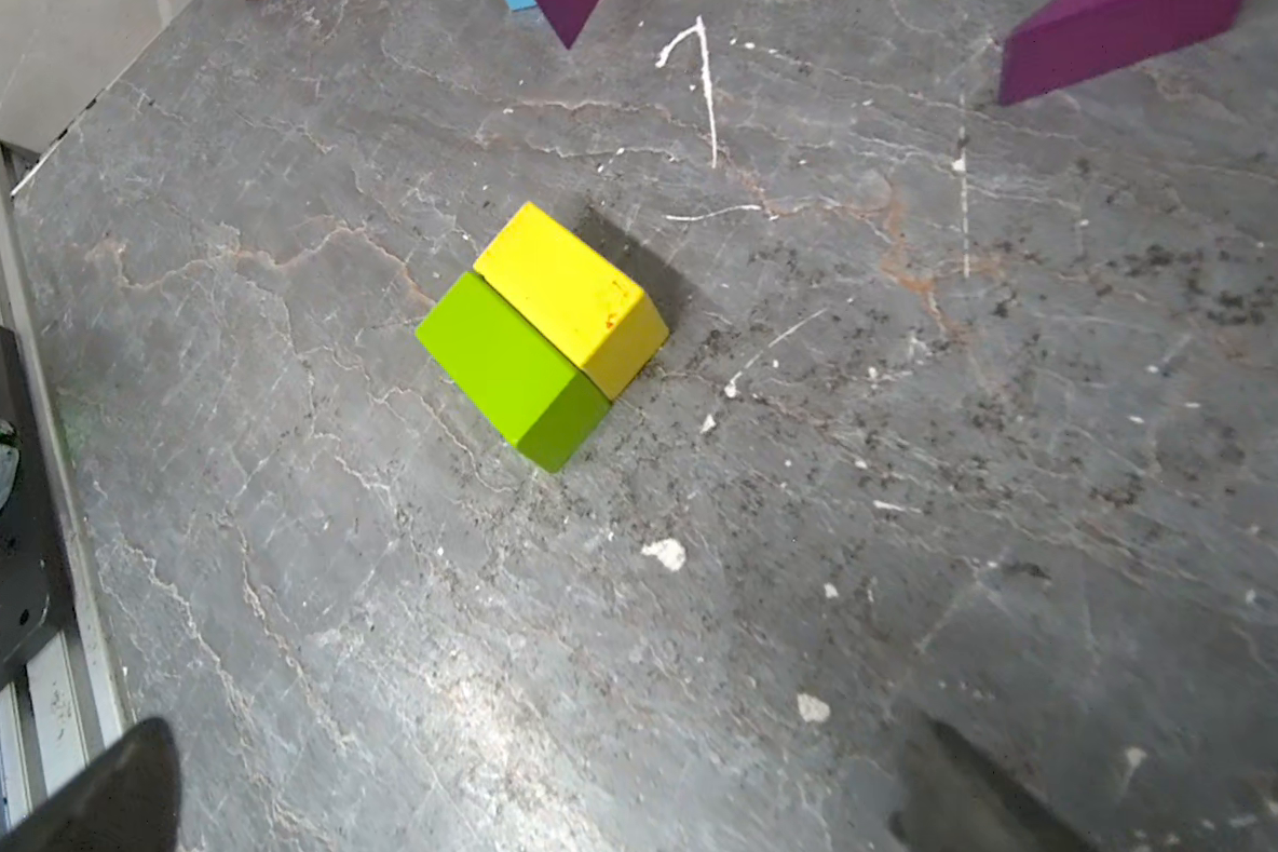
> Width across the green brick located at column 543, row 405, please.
around 30 mm
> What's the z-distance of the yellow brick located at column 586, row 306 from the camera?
around 228 mm
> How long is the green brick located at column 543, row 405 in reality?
around 66 mm
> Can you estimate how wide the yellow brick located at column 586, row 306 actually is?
around 29 mm
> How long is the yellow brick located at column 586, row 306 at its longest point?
around 66 mm
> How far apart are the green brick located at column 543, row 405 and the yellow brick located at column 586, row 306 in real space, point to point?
around 32 mm
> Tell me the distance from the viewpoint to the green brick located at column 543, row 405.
around 219 mm
